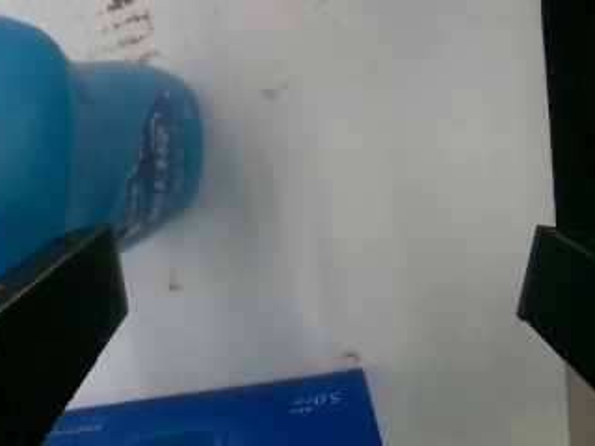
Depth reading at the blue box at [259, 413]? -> Approx. 262 millimetres.
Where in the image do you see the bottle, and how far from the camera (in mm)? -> [45, 147], 100 millimetres
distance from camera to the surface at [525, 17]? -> Approx. 235 millimetres.
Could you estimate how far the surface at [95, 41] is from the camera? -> Approx. 239 millimetres.
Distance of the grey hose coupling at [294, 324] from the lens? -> No grey hose coupling in view.
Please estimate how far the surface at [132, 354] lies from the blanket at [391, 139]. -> Blanket not visible.
